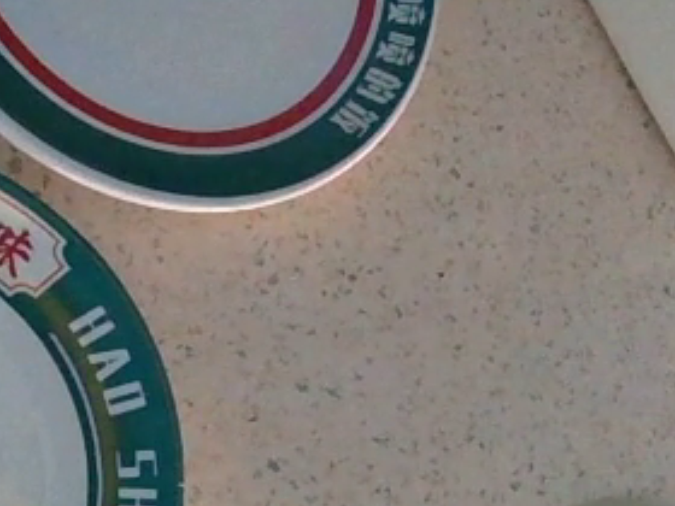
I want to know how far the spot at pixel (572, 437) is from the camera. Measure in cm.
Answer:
35.1 centimeters.
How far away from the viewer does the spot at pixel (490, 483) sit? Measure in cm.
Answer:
32.8 centimeters.
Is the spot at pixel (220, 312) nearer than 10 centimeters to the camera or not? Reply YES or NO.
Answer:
NO.
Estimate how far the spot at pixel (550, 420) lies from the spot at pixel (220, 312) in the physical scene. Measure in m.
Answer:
0.137 meters.
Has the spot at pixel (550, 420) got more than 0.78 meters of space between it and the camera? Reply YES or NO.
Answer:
NO.
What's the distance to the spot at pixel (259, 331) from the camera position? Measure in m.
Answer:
0.291 meters.
